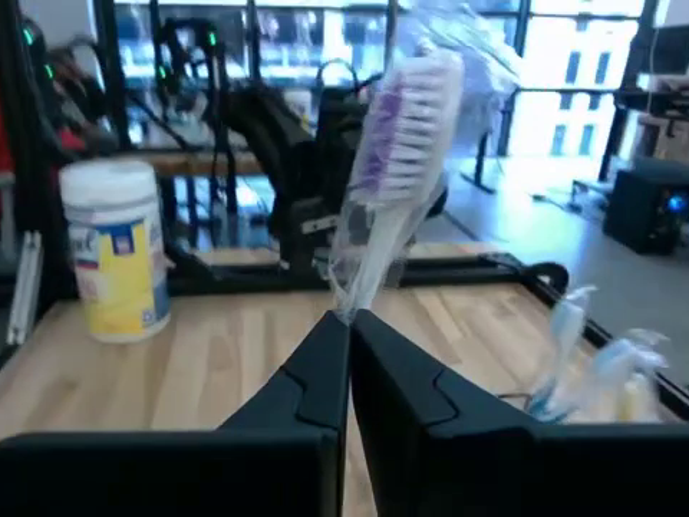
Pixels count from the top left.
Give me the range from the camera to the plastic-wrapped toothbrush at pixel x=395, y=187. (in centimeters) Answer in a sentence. The plastic-wrapped toothbrush at pixel x=395, y=187 is at a depth of 10.8 cm.
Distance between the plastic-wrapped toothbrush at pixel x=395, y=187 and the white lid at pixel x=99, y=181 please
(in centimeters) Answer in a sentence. The plastic-wrapped toothbrush at pixel x=395, y=187 and the white lid at pixel x=99, y=181 are 48.4 cm apart.
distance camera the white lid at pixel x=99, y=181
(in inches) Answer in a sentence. The range from the camera to the white lid at pixel x=99, y=181 is 20.3 in.
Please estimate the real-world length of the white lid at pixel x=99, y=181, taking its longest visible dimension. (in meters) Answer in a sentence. Measured along its longest side, the white lid at pixel x=99, y=181 is about 0.101 m.
